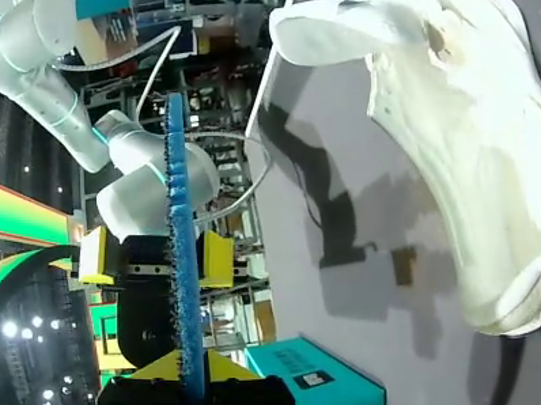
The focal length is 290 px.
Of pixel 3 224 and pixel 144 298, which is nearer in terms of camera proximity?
pixel 144 298

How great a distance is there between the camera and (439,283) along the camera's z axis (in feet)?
0.782

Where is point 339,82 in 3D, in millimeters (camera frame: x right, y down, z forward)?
(101, -167, 369)

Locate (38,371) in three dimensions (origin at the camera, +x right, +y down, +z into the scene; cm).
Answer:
(-422.4, 310.6, 335.2)

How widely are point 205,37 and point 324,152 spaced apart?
97.65 inches

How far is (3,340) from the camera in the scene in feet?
9.013

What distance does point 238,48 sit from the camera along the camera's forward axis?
262.2 cm

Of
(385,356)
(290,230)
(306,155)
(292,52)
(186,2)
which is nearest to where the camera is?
(292,52)

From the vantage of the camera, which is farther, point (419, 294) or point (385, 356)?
point (385, 356)

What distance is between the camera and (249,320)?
320.8 cm

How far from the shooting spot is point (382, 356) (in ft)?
1.065

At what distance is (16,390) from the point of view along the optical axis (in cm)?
261.7

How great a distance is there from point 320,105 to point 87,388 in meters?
7.350

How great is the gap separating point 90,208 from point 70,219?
451.4 cm

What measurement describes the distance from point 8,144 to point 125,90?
147.83 inches

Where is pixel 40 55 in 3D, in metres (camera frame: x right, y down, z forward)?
(-0.306, -0.234, 0.275)

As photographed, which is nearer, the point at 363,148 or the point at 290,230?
the point at 363,148

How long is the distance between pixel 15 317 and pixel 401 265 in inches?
221.73

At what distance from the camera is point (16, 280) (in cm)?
314.1

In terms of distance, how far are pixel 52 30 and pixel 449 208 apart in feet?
1.584

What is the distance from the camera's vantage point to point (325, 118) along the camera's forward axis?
431 mm

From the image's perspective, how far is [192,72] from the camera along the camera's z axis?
2609 mm

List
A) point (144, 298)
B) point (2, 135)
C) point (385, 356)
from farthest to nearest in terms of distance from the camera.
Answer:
point (2, 135) > point (385, 356) > point (144, 298)
